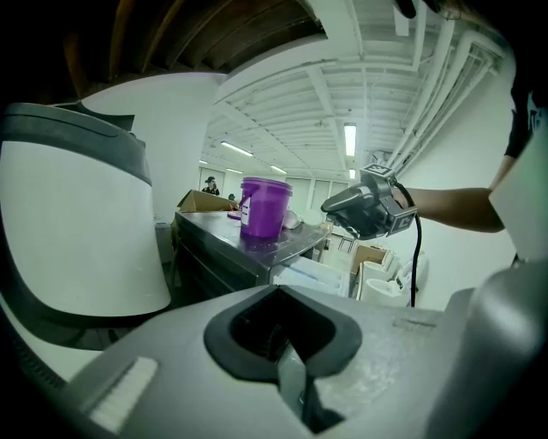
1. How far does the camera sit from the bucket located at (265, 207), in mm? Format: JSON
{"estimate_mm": 354}
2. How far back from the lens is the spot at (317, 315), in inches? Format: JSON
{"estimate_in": 2.5}
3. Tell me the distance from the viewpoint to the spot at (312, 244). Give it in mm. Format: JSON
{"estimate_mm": 379}
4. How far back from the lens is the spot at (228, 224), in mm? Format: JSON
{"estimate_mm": 453}
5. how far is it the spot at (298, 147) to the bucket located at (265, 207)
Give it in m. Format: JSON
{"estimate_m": 3.719}
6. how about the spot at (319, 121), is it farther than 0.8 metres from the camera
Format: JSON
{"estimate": true}
